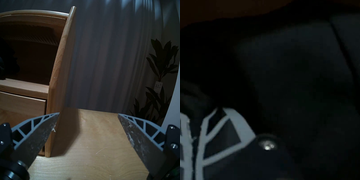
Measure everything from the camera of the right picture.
Question: How far is the spot at pixel (223, 126) from me, looking through this camera? [cm] Return JSON.
Answer: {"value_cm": 9.7}

Question: How far is the spot at pixel (284, 43) from me, looking through this camera? [cm] Return JSON.
Answer: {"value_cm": 11.4}

Question: How far is the spot at pixel (198, 117) from me, looking through this camera? [cm] Return JSON.
Answer: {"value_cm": 10.5}

Question: How far is the spot at pixel (251, 75) from me, looking through this camera? [cm] Return JSON.
Answer: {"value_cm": 10.9}

Question: How far is the spot at pixel (279, 50) from me, looking through this camera? [cm] Return JSON.
Answer: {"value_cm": 11.3}

Question: How far is the spot at pixel (345, 74) from me, looking through this camera? [cm] Return JSON.
Answer: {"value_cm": 11.9}

